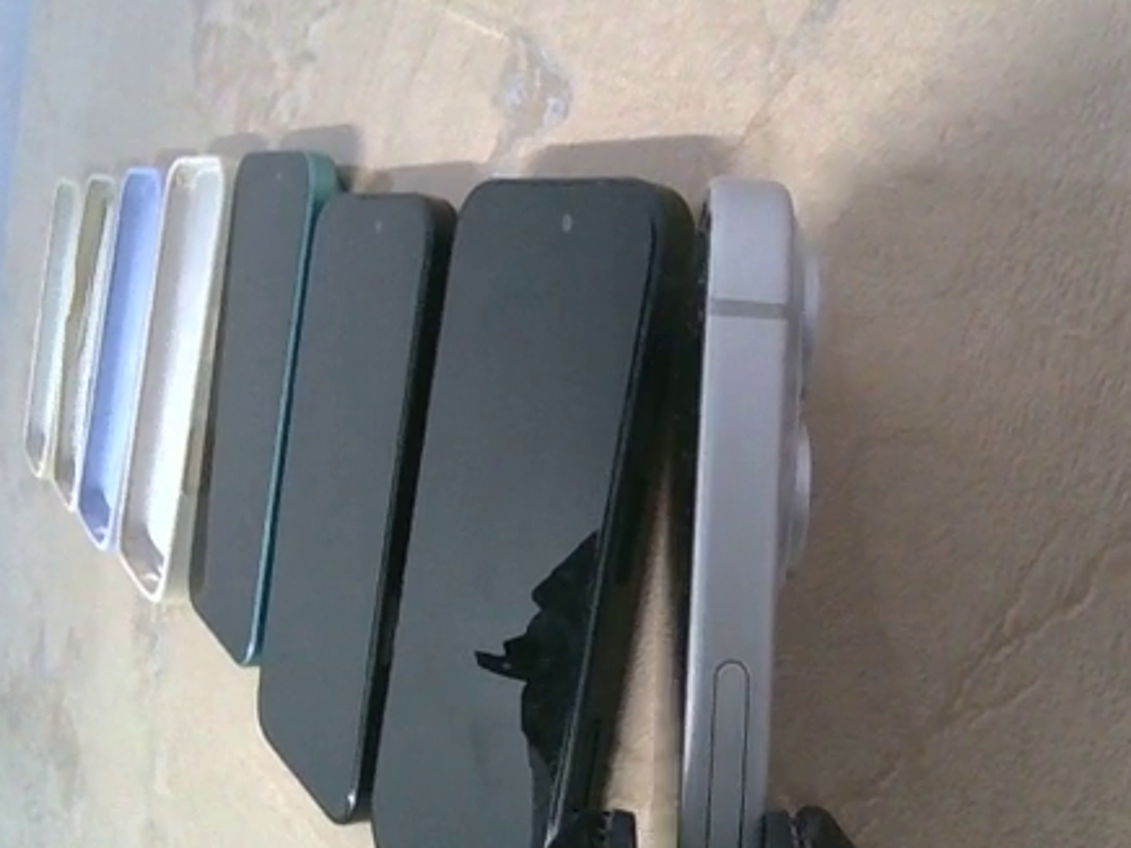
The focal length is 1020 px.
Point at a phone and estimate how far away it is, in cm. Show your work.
Pixel: (380, 245)
Edge pixels: (304, 786), (388, 196)
Apparent span = sqrt((388 - 304)**2 + (786 - 196)**2) = 596 px
Physical span ~ 14.5 cm
Depth = focal length * physical span / apparent span = 1020 * 14.5 / 596 = 24.8 cm
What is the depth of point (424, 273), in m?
0.213
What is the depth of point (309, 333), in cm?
26.3
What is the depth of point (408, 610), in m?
0.213
